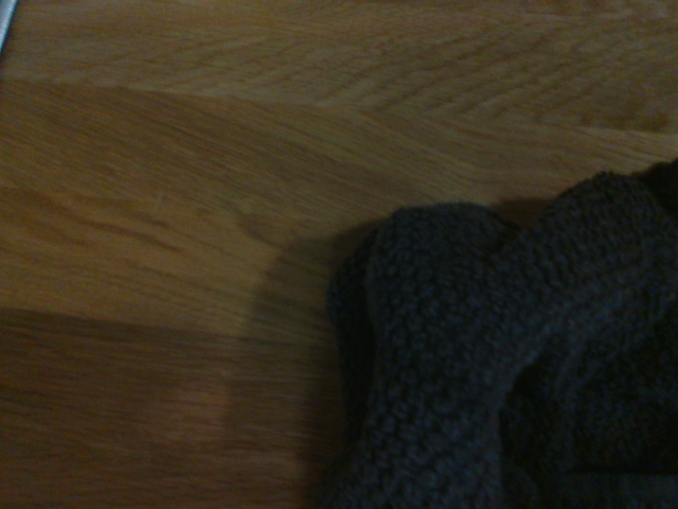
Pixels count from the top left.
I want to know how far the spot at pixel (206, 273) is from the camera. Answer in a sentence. In camera coordinates, the spot at pixel (206, 273) has a depth of 9.2 inches.
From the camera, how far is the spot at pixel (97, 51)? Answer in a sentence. The image puts the spot at pixel (97, 51) at a depth of 10.4 inches.
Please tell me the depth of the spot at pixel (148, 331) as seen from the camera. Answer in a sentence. The distance from the camera to the spot at pixel (148, 331) is 9.0 inches.
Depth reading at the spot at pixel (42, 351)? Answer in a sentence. The z-distance from the camera to the spot at pixel (42, 351) is 9.0 inches.
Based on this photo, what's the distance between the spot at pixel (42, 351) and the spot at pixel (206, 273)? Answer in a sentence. The spot at pixel (206, 273) lies at a distance from the spot at pixel (42, 351) of about 2.5 inches.
